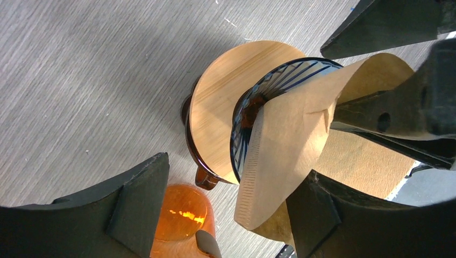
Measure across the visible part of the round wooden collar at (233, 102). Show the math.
Physical span ~ 10.3 cm
Opposite edges: (204, 159), (266, 40)
Apparent span = sqrt((266 - 204)**2 + (159 - 40)**2) = 134 px
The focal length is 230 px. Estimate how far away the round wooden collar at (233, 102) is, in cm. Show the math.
Distance = focal length * physical span / apparent span = 230 * 10.3 / 134 = 17.7 cm
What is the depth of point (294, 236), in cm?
11.8
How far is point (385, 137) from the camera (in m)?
0.122
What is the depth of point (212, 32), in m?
0.252
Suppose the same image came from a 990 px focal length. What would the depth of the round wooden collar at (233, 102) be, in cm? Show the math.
Distance = focal length * physical span / apparent span = 990 * 10.3 / 134 = 76.1 cm
